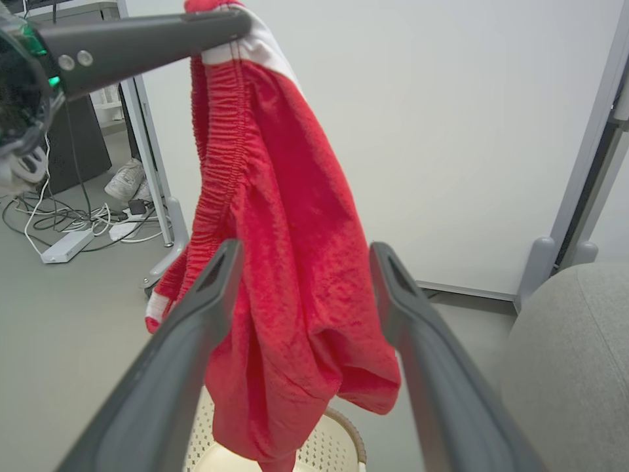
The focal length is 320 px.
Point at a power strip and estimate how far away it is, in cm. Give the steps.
Location: (65, 246)
Edge pixels: (46, 264), (91, 229)
Size in the image = sqrt((91 - 46)^2 + (264 - 229)^2) = 57 px
Real size: about 21.0 cm
Depth = focal length * real size / size in the image = 320 * 21.0 / 57 = 117.9 cm
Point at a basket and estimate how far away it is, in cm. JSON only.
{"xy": [337, 446], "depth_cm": 44.6}
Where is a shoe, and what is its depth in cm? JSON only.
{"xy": [124, 180], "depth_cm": 140.5}
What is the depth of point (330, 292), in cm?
15.9
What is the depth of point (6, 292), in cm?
96.5
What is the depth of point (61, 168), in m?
1.67
